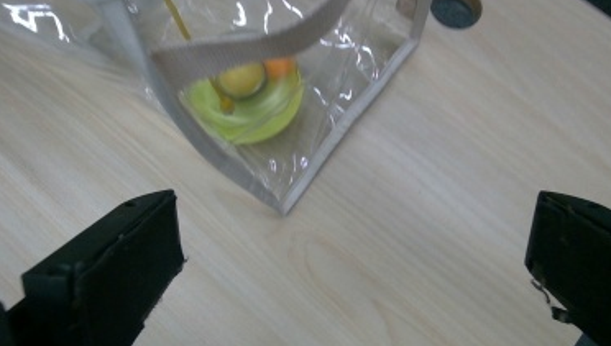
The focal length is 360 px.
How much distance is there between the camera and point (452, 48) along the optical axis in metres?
0.322

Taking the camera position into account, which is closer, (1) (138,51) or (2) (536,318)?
(1) (138,51)

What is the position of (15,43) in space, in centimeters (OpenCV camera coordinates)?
(-26.8, -12.0, 34.1)

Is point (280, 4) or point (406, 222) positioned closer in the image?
point (406, 222)

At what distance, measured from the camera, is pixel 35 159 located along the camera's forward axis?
31.4cm

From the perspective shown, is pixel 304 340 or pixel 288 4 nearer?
pixel 304 340

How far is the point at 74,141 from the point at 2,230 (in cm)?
9.1

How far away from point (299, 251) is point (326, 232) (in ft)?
0.087

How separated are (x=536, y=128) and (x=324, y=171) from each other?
19.0 cm

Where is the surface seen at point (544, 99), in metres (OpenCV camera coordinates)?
(0.213, -0.066, 0.309)

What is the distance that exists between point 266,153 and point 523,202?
22.0 cm

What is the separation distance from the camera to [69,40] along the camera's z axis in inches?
13.26

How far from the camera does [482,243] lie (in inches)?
11.24

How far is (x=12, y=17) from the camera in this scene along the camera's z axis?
1.137ft

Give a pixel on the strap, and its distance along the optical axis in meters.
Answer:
(291, 31), 0.151 meters

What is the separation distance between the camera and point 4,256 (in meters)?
0.298

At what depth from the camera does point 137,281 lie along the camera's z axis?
0.073m

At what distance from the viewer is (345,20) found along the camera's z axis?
1.075 feet
